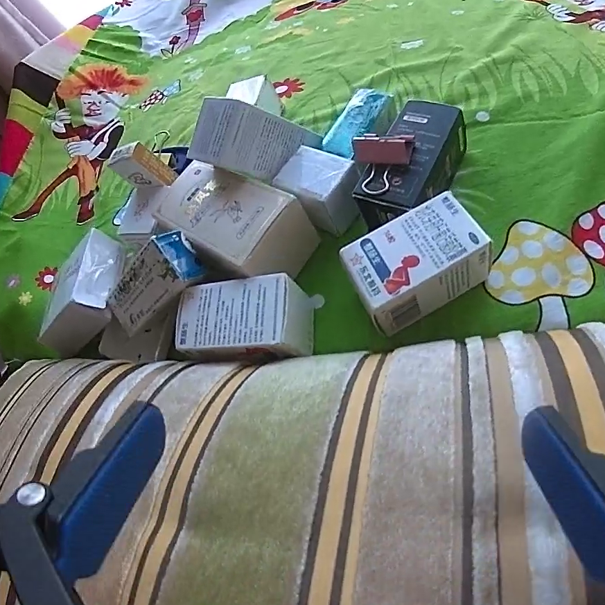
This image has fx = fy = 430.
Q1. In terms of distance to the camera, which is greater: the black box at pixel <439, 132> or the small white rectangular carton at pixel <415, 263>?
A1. the black box

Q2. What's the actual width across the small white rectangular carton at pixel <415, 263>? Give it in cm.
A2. 6.8 centimeters

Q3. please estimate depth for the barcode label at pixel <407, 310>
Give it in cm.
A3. 21.4 centimeters

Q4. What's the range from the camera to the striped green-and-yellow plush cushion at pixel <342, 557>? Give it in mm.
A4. 109 millimeters

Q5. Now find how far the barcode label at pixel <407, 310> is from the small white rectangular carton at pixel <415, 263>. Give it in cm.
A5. 2.6 centimeters

